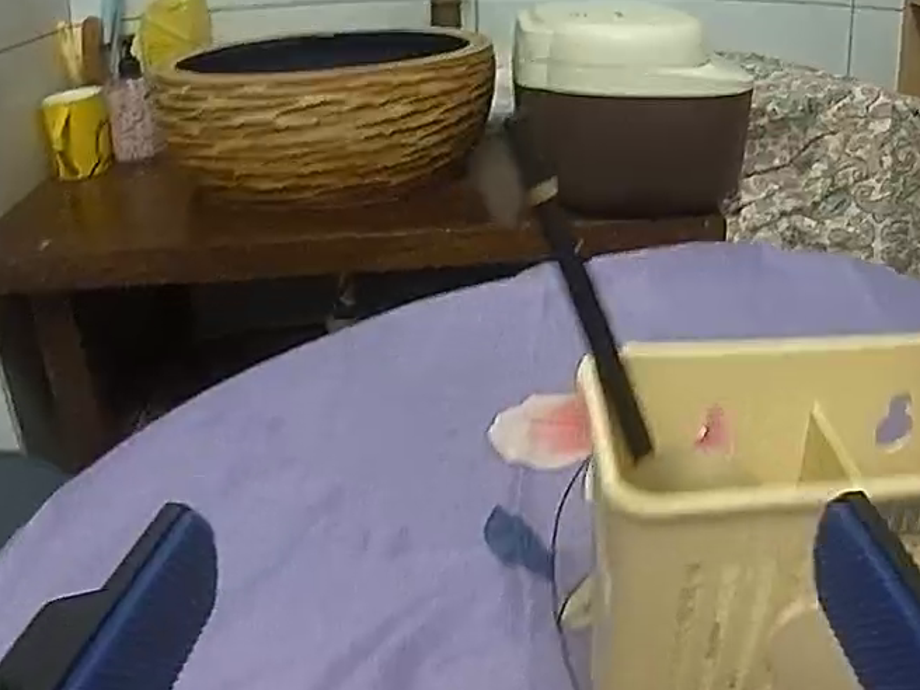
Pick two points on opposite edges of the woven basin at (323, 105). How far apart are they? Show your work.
Real size: about 34.5 cm
Edges: (160, 132), (490, 106)
Size in the image = sqrt((490 - 160)^2 + (132 - 106)^2) = 331 px
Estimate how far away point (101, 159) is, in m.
1.02
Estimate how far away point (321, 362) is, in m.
0.54
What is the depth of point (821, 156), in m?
0.85
